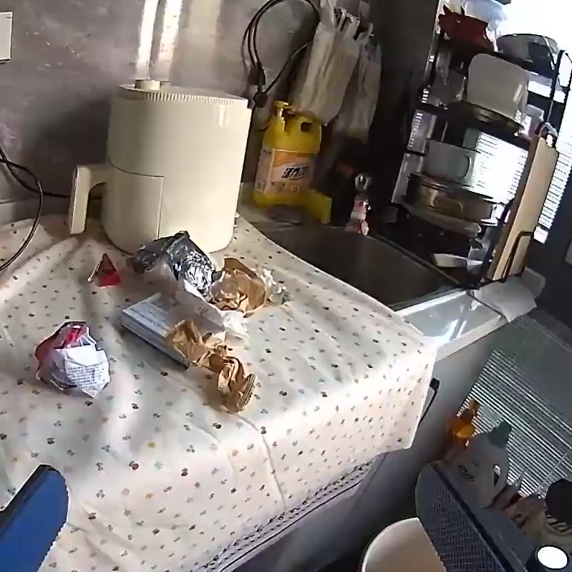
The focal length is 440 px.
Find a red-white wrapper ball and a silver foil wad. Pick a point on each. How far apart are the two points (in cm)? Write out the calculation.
Red-white wrapper ball: pixel (74, 363), depth ~ 38.3 cm
Silver foil wad: pixel (177, 259), depth ~ 55.5 cm
Gap across the image ~ 14.5 cm
Depth gap = 55.5 - 38.3 = 17.2 cm
Straight-line distance = sqrt(gap across the image**2 + depth gap**2) = sqrt(14.5**2 + 17.2**2) = 22.5 cm
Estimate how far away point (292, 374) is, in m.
0.49
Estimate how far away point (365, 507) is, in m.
0.95
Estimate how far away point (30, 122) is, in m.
0.63
